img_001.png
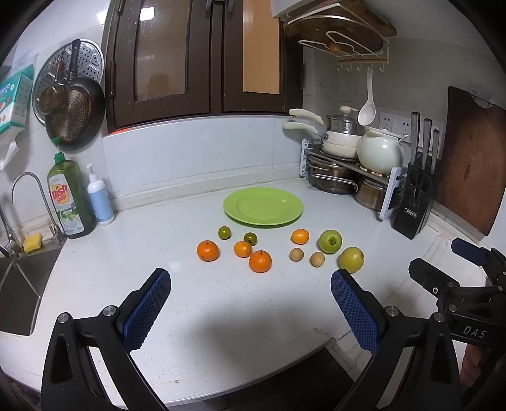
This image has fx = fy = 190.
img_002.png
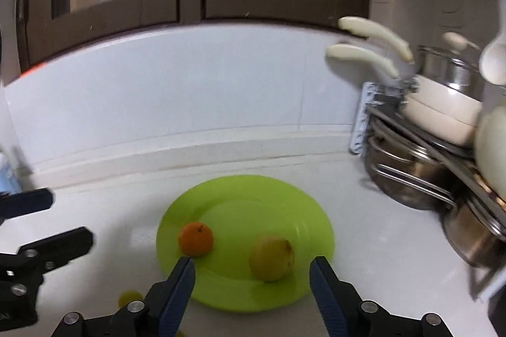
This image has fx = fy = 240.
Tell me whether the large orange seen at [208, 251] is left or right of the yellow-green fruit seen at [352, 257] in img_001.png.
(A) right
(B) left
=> B
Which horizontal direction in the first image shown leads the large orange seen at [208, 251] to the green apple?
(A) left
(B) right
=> B
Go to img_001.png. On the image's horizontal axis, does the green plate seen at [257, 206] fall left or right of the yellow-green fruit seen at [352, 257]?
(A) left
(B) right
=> A
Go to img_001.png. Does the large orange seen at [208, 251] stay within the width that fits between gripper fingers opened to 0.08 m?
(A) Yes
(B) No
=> A
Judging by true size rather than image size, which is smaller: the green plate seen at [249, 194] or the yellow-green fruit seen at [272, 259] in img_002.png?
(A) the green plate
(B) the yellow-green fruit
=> B
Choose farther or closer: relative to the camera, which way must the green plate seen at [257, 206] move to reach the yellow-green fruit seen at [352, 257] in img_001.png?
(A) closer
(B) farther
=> A
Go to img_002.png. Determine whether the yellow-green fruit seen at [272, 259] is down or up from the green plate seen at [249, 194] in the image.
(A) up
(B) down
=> B
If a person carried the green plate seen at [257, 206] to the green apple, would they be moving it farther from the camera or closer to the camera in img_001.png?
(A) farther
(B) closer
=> B
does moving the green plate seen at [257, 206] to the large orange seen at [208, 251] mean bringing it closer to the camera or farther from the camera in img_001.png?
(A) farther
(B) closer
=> B
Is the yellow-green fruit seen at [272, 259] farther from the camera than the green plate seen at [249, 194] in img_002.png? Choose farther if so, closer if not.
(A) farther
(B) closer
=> B
